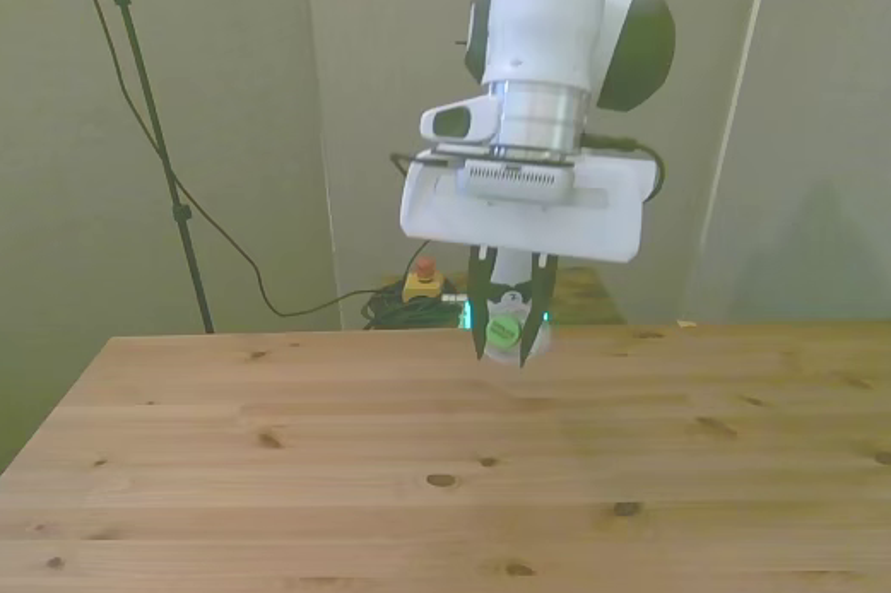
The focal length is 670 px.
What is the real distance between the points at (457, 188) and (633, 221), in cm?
14.4
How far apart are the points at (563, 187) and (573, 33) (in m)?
0.110
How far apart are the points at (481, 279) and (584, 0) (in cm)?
21.9
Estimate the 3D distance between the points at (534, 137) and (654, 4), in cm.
18.8
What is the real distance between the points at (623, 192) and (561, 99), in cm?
8.5
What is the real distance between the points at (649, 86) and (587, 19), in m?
0.126
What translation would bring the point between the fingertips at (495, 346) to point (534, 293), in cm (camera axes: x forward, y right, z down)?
-3.2, 2.9, -4.3
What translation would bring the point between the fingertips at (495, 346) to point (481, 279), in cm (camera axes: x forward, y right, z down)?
-2.1, -1.5, -5.7
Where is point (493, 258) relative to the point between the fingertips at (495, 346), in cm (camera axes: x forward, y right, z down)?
-2.8, -0.5, -7.3
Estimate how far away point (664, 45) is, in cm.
57.1
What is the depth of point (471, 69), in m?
0.603
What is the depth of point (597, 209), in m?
0.528
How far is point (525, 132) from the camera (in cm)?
50.7
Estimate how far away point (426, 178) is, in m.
0.564
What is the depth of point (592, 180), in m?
0.524
